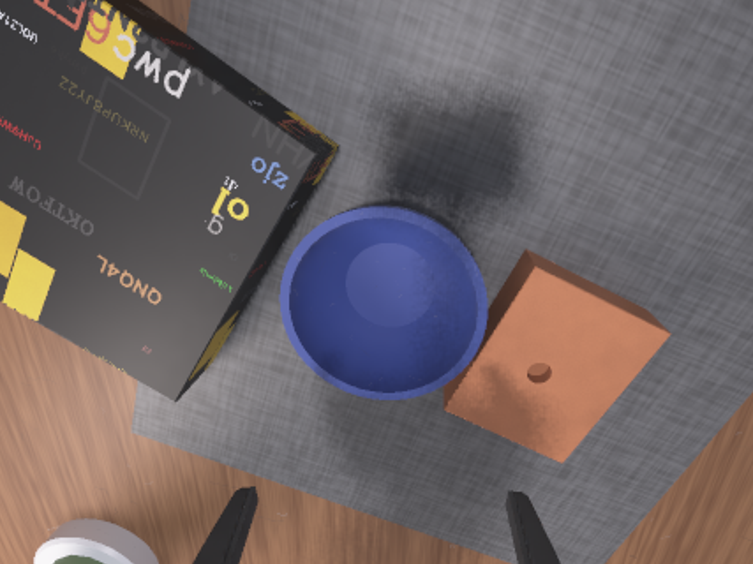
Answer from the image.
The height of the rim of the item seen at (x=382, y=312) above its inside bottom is 3.5 cm.
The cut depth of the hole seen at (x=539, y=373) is 0.8 cm.
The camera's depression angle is 69°.
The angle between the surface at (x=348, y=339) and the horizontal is 50°.
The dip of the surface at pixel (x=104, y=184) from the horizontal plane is 0°.
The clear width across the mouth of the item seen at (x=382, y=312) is 8.9 cm.
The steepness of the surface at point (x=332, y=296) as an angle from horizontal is 43°.
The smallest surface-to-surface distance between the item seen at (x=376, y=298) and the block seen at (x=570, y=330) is 0.6 cm.
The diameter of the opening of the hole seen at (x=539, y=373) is 1.2 cm.
